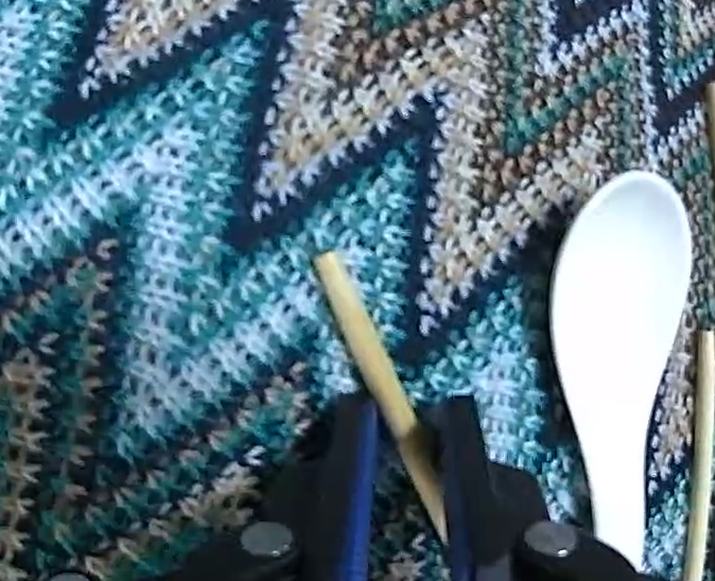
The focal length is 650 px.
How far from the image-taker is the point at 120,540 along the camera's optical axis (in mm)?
102

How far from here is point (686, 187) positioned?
165 mm

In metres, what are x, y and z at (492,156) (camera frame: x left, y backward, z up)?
(-0.029, -0.138, 0.029)

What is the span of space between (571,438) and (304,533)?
0.083 meters

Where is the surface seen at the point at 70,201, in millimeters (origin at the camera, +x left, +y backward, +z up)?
(49, -102, 14)

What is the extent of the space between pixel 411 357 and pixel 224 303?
1.50 inches

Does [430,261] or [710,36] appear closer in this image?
[430,261]

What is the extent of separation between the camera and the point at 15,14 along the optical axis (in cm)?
9.8

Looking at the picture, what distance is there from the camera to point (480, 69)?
13.9 cm

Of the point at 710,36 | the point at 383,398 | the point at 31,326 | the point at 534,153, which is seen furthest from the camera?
the point at 710,36

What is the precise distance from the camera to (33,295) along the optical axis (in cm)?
9.9

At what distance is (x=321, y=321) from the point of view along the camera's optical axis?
120 millimetres

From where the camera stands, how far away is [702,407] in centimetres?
15.9

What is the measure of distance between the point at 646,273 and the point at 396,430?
2.68 inches

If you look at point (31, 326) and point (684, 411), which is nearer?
point (31, 326)

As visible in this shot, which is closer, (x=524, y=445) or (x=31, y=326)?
(x=31, y=326)

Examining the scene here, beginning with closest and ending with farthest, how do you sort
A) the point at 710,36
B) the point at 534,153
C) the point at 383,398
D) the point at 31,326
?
1. the point at 31,326
2. the point at 383,398
3. the point at 534,153
4. the point at 710,36

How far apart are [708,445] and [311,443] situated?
0.112 m

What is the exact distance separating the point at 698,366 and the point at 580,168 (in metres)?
0.066

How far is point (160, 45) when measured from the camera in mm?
110

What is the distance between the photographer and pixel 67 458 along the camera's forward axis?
0.100 meters

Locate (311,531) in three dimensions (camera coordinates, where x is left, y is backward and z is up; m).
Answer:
(0.006, -0.081, -0.031)

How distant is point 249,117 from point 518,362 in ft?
0.246
